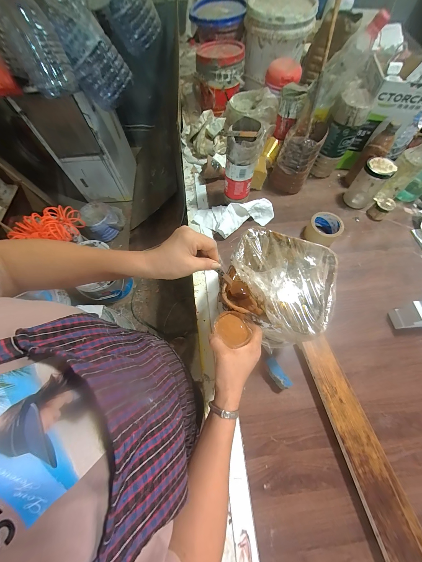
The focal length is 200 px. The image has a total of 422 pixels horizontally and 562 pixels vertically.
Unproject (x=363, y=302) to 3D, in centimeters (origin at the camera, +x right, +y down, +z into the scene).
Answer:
(42.9, 5.9, 55.6)

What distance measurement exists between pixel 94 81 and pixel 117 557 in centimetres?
150.3

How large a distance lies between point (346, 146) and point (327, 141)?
6.3cm

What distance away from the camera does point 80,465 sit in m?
0.165

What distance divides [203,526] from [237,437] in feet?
0.684

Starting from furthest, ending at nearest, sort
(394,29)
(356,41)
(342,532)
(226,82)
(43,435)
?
(394,29) > (226,82) > (356,41) > (342,532) > (43,435)

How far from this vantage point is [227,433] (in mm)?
284

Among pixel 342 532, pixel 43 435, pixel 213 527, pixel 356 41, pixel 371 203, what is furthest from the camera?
pixel 371 203

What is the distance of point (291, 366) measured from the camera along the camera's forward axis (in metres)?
0.490

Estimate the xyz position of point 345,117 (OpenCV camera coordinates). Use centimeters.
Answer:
(39.1, -47.5, 57.2)

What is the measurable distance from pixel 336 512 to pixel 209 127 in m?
1.104

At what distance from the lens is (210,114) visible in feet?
2.352

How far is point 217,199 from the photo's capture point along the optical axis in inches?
26.94

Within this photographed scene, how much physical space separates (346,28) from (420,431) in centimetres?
114.2

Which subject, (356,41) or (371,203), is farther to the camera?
(371,203)

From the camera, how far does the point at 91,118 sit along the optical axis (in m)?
1.249

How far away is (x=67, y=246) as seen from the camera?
297 millimetres

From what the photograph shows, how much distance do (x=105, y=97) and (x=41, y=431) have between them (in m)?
1.451

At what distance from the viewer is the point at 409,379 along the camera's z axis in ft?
1.562

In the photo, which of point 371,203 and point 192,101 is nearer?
point 371,203

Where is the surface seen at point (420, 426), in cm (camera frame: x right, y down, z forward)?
(46.7, 32.5, 44.0)

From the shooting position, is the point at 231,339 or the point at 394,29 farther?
the point at 394,29

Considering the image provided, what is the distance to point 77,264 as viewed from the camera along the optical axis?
0.973 feet
